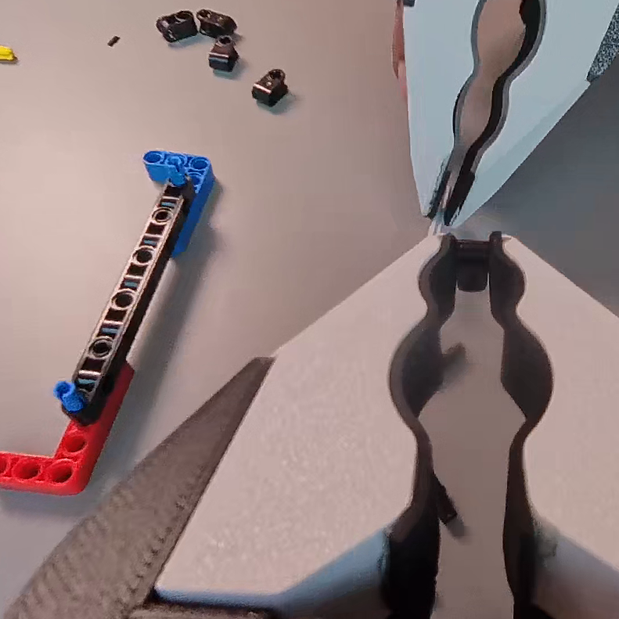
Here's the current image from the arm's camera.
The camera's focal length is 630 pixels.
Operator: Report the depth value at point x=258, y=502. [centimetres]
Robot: 7.8 cm
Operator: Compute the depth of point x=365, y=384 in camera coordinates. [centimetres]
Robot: 9.2 cm
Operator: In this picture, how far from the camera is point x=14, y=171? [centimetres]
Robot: 25.5 cm
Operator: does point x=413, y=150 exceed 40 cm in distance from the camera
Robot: No
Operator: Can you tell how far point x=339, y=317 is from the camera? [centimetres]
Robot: 10.8 cm
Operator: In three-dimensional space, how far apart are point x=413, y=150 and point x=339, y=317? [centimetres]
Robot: 11.1 cm
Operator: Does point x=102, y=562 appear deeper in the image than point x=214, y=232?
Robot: No
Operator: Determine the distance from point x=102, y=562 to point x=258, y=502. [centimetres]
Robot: 1.6 cm
